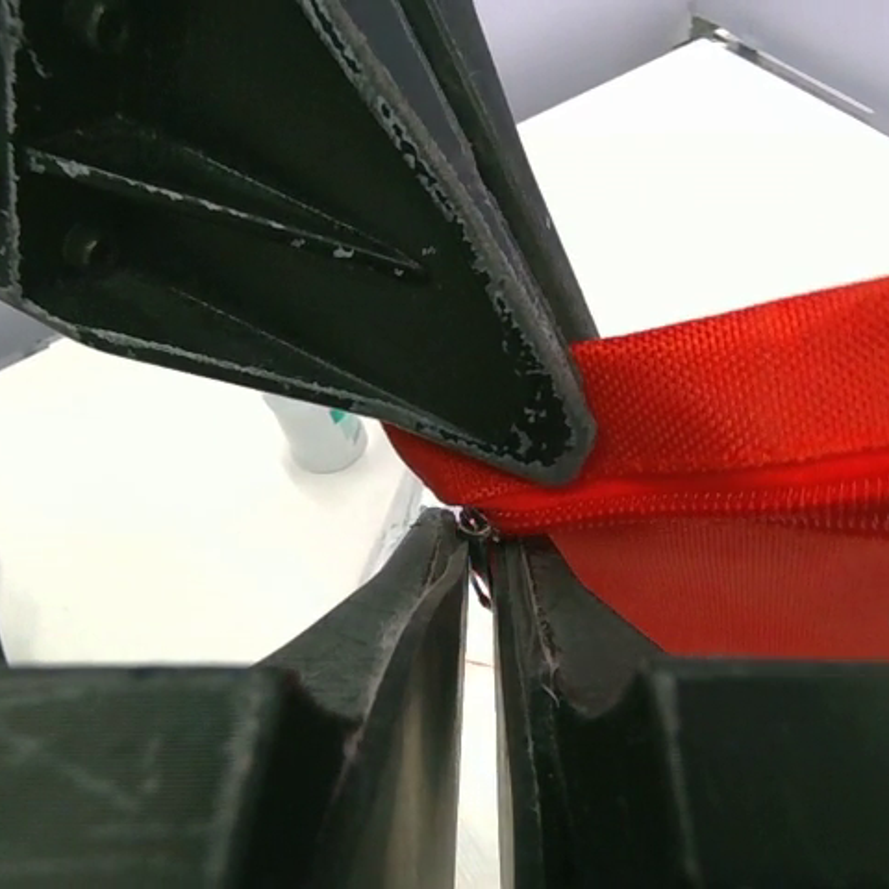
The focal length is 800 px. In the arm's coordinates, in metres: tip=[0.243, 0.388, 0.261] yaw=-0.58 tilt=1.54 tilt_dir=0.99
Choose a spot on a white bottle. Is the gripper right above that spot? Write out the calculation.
White bottle: pixel (325, 434)
Where the gripper would land: (482, 538)
Offset right in the picture ≈ -0.112 m
Offset up in the picture ≈ 0.203 m
Picture right, in the arm's axes = (cos(yaw), sin(yaw)) = (cos(-0.58), sin(-0.58)) = (0.836, -0.548)
Picture up, in the arm's axes = (-sin(yaw), cos(yaw)) = (0.548, 0.836)
Move = offset right × picture right + offset up × picture up = -0.112 × (0.836, -0.548) + 0.203 × (0.548, 0.836) = (0.018, 0.231) m
New position = tip + move = (0.243, 0.388) + (0.018, 0.231) = (0.261, 0.619) m
Length of the move = √(0.018² + 0.231²) = 0.232 m
Lined up (within 0.02 m)? 0.232 ≥ 0.02, so no
